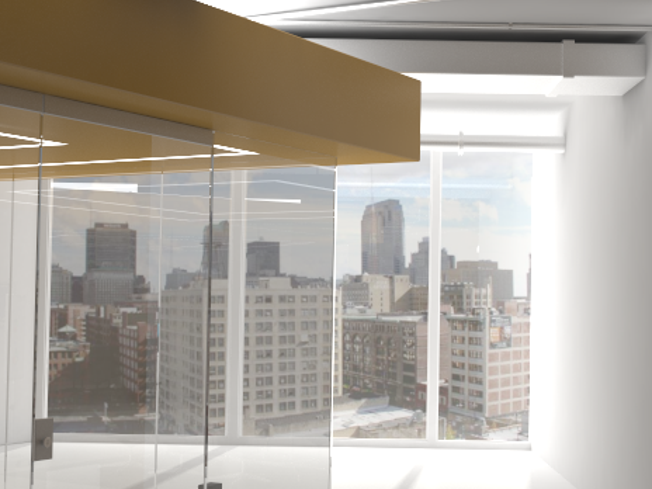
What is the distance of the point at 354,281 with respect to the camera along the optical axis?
17925 mm

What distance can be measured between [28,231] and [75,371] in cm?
95

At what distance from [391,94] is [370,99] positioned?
0.36 metres

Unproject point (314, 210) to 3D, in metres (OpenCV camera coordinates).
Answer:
(-0.10, -0.28, 10.20)

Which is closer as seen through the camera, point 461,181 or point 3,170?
point 3,170

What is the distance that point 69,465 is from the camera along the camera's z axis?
7.74 m

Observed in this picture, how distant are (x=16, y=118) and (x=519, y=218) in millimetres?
11484

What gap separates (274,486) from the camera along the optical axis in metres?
9.67

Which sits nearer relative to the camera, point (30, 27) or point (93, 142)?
point (30, 27)

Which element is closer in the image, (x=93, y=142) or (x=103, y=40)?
(x=103, y=40)

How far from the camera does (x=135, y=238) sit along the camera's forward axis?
27.2ft

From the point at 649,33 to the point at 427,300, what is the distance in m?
7.59

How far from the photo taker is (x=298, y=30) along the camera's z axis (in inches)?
443

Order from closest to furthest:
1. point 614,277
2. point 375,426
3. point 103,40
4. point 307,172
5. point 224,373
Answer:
1. point 103,40
2. point 224,373
3. point 307,172
4. point 614,277
5. point 375,426

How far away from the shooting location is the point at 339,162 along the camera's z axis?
35.8 ft

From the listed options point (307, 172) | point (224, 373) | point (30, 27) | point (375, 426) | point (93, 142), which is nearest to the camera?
point (30, 27)

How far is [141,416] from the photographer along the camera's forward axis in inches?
328

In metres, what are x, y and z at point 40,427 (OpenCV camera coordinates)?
(-1.72, 1.10, 7.52)

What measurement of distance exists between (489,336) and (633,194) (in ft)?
21.8

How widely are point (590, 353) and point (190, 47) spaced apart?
274 inches

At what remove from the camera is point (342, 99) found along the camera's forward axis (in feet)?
31.6

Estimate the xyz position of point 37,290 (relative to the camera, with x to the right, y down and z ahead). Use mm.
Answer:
(-1737, 275, 7540)

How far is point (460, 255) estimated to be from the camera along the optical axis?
17895mm
